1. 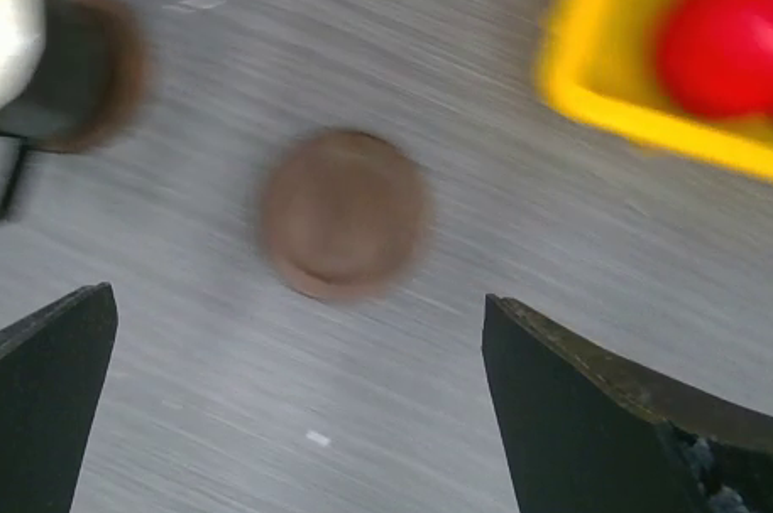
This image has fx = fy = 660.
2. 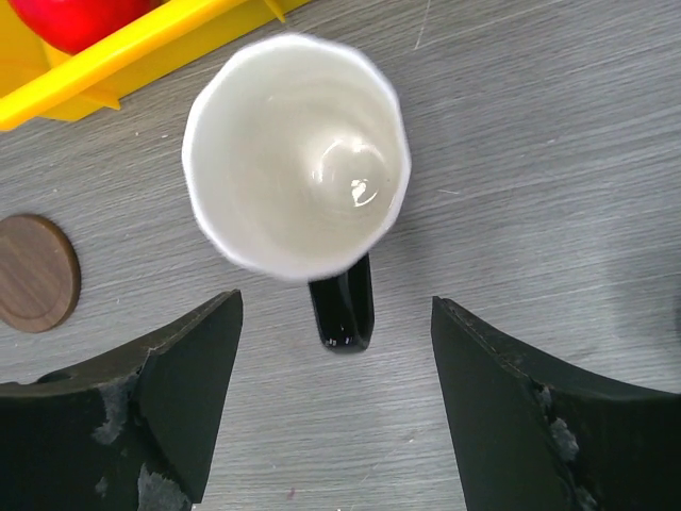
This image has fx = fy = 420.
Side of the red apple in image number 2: left.
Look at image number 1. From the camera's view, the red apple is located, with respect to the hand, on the right.
